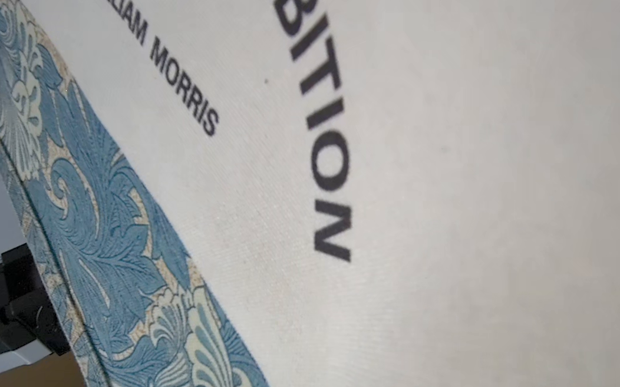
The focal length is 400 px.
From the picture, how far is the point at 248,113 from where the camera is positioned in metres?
0.092

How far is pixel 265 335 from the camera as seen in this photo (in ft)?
0.331

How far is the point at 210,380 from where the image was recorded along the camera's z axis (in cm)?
12.0

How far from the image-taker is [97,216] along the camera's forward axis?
0.515 ft

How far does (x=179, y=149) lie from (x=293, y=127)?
0.159ft

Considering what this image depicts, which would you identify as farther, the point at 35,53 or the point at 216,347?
the point at 35,53

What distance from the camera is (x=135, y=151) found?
0.134m

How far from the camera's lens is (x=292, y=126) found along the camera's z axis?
0.083 metres

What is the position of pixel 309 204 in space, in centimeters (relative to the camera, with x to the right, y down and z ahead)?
(0.0, 0.3, 8.3)

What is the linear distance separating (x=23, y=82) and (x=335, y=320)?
173 mm

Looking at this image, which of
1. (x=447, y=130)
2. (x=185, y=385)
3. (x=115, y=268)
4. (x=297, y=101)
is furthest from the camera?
(x=115, y=268)

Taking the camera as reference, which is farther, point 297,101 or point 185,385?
point 185,385

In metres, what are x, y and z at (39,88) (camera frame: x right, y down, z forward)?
(-0.107, -0.037, 0.172)

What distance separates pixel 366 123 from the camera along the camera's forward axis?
0.226 ft

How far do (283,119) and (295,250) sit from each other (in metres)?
0.026

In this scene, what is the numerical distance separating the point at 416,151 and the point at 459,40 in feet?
0.050

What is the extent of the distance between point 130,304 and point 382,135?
0.123 m

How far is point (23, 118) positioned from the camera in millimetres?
188

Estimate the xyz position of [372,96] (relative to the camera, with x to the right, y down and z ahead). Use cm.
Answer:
(1.0, -1.4, 6.8)

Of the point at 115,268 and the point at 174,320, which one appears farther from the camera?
the point at 115,268

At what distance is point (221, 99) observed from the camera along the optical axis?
0.323ft

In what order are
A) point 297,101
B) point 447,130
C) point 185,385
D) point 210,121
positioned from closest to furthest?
1. point 447,130
2. point 297,101
3. point 210,121
4. point 185,385

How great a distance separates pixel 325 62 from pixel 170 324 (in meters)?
0.099
